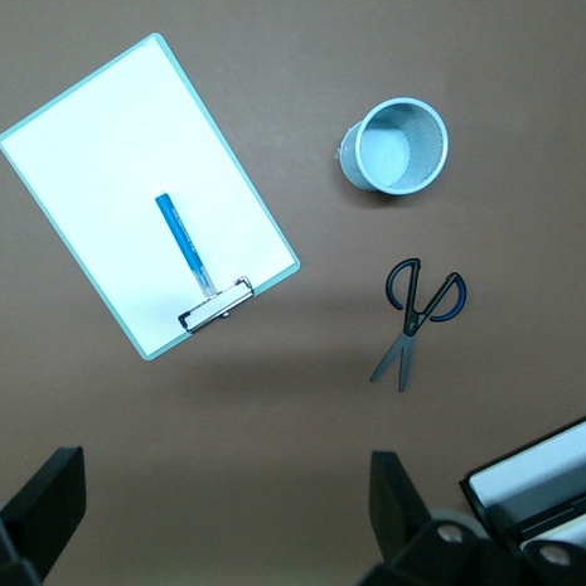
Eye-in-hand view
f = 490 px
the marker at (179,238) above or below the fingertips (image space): above
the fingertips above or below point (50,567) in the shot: above
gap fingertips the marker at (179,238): 16.4 inches
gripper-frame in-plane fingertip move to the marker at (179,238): 3.2 inches to the left, then 2.6 inches up
